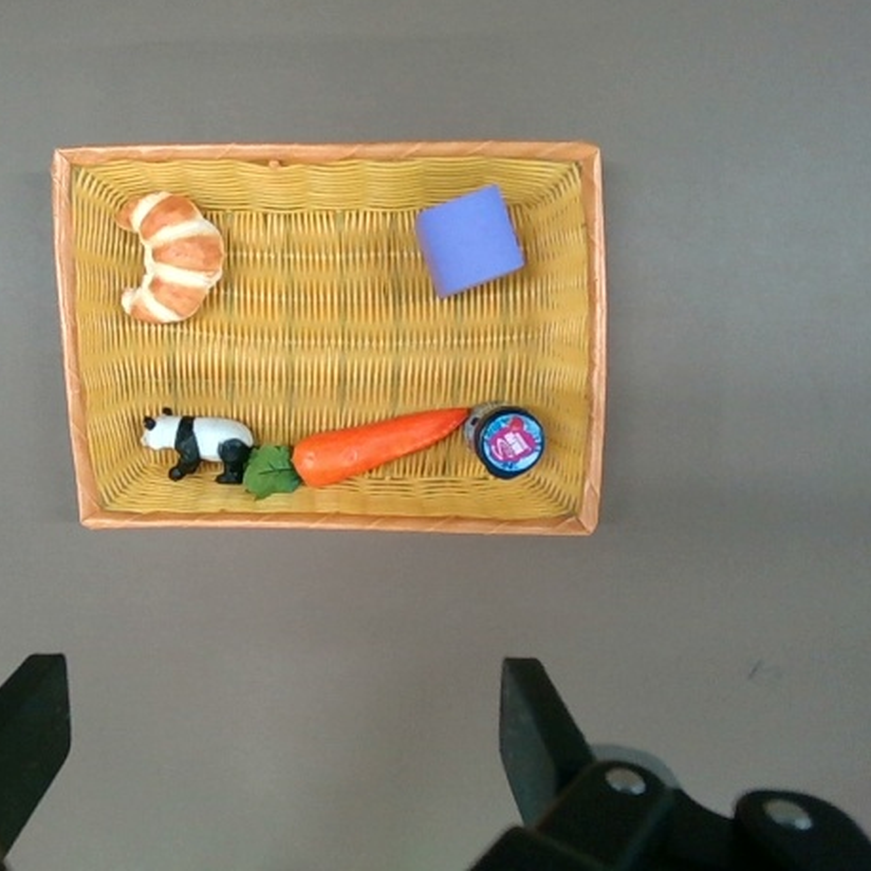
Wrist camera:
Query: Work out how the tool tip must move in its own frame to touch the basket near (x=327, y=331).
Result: Using the gripper's own axes, the move from the fingertips to the basket near (x=327, y=331) is 0.7 cm right, 9.8 cm up and 43.5 cm forward.
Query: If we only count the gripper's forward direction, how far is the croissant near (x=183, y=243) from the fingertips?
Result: Still 38.8 cm.
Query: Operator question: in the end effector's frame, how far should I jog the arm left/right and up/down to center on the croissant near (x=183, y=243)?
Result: Move the gripper 9.8 cm left and 16.0 cm up.
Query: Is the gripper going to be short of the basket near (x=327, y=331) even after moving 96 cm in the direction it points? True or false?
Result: False
